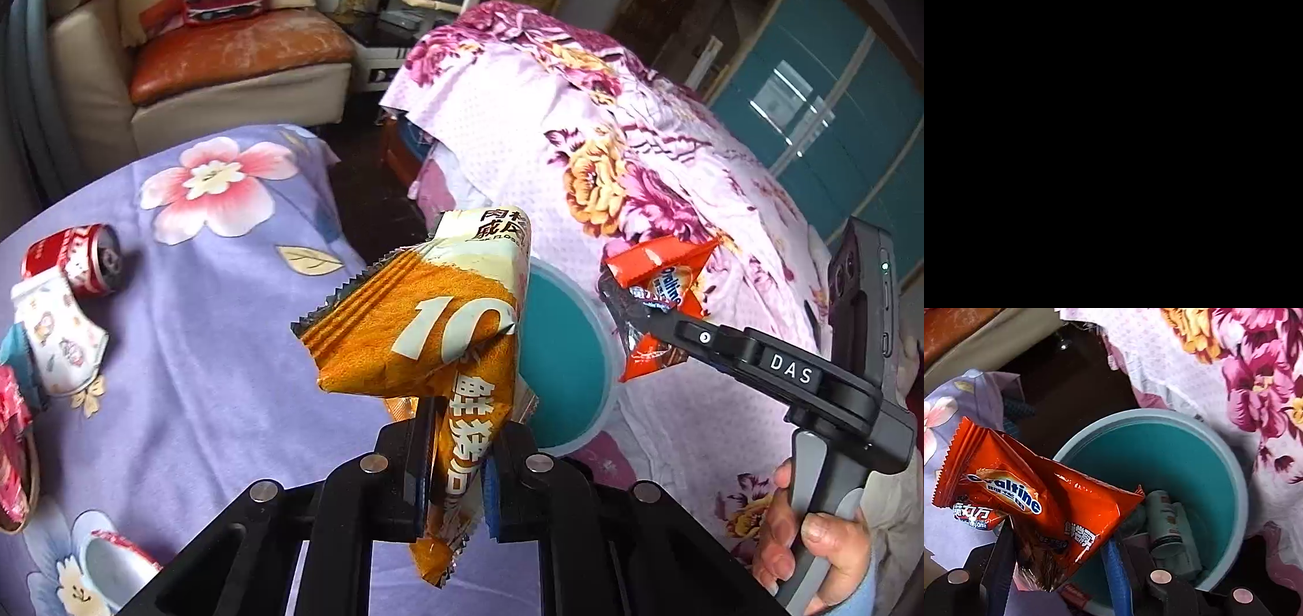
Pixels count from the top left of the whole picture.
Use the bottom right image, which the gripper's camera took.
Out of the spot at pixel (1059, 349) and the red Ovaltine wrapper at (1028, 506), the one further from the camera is the spot at pixel (1059, 349).
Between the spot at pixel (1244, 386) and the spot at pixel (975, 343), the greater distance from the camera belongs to the spot at pixel (975, 343).
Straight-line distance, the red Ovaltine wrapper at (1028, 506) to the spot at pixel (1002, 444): 27 millimetres.
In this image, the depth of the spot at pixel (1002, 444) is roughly 97 millimetres.
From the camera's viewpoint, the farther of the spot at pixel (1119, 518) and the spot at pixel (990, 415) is the spot at pixel (990, 415).
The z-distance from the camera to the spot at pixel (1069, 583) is 270 millimetres.
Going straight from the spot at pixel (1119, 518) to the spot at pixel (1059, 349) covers 1240 millimetres.
